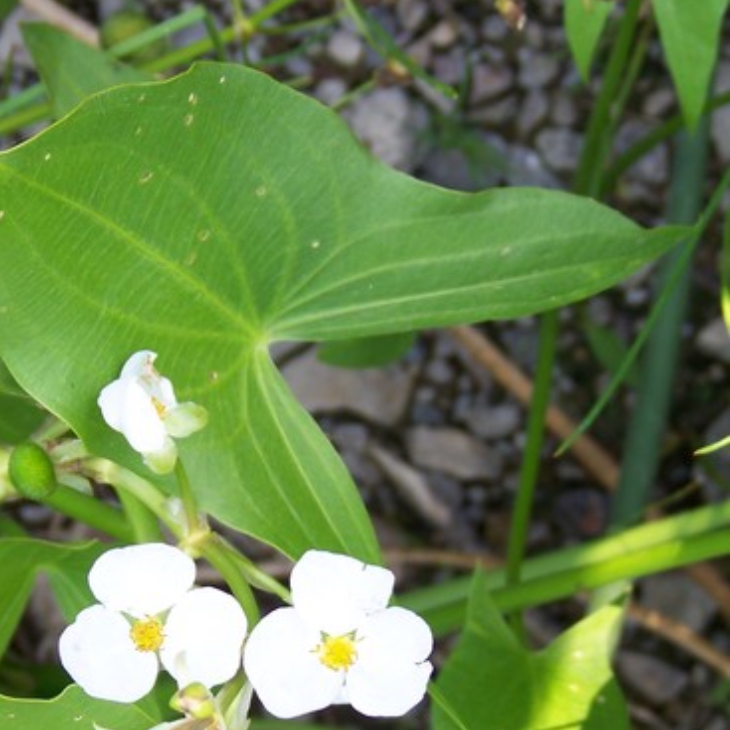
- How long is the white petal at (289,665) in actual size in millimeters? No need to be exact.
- 18 mm or so.
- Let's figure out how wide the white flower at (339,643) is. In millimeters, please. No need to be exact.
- Maybe 32 mm.
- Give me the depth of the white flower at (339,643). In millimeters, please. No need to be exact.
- The depth is 421 mm.
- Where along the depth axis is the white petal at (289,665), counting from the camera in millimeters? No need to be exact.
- 418 mm.
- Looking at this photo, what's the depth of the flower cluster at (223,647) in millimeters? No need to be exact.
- Depth: 415 mm.
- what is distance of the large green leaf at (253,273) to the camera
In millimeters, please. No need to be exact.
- Looks like 455 mm.
